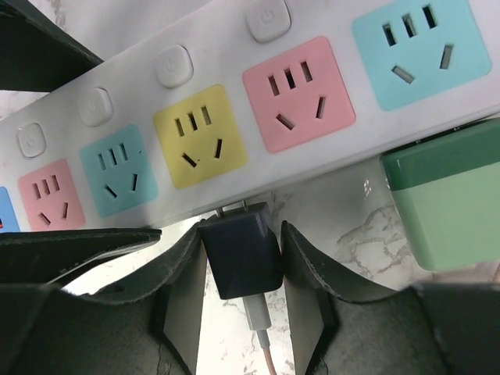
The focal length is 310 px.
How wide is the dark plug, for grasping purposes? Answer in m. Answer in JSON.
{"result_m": 0.029}
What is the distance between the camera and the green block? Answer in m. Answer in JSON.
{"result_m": 0.102}
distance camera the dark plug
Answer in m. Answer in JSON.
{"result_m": 0.124}
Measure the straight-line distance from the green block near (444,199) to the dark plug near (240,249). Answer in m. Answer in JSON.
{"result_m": 0.076}
